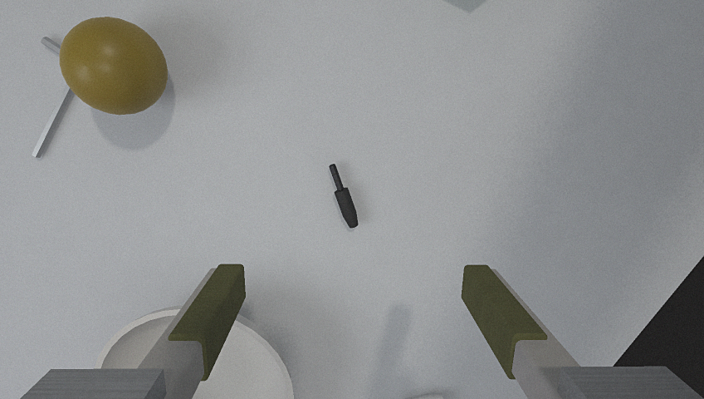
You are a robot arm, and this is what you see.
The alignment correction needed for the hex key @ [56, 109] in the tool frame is 141 mm left and 55 mm up.
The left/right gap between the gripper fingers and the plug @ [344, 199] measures 3 mm left.
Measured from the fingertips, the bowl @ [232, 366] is 135 mm away.
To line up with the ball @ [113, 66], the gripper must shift left.
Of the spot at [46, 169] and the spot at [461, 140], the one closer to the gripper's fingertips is the spot at [461, 140].
